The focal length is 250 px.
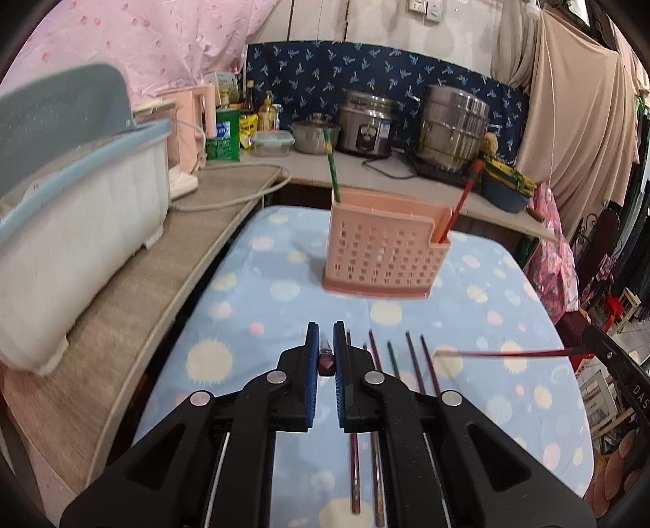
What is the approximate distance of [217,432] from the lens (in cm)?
5.6

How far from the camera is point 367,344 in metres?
0.319

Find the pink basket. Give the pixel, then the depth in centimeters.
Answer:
(386, 255), 34.2 centimeters

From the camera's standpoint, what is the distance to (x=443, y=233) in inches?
14.28

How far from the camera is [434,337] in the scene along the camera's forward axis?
13.15 inches

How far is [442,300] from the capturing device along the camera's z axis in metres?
0.394

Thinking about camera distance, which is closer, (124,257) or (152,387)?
(152,387)

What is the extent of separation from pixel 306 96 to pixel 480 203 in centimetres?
92.3

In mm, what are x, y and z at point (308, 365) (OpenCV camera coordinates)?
(-6, 37, 84)

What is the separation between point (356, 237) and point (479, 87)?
1.202 meters

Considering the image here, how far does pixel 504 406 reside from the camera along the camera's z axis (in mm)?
238

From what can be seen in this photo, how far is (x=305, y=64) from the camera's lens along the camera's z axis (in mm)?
898

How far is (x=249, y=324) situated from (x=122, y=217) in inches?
8.83

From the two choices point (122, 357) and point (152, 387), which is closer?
point (122, 357)

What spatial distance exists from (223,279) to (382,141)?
2.628 ft

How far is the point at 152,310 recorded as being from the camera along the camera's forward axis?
242 mm

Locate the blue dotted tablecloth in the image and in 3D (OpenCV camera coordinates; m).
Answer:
(260, 308), at (-0.095, 0.065, 0.348)

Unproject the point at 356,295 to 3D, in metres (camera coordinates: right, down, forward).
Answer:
(0.048, 0.050, 0.387)

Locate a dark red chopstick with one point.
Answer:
[326, 362]

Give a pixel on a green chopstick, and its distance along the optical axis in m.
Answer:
(333,171), 0.334 m

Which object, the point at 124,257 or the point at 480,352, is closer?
the point at 124,257
